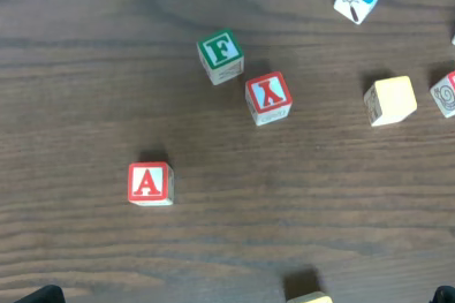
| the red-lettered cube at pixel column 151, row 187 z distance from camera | 28 cm |
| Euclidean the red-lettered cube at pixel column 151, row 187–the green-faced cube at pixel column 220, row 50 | 12 cm |
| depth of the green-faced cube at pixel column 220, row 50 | 31 cm |
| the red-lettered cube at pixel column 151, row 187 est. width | 3 cm |
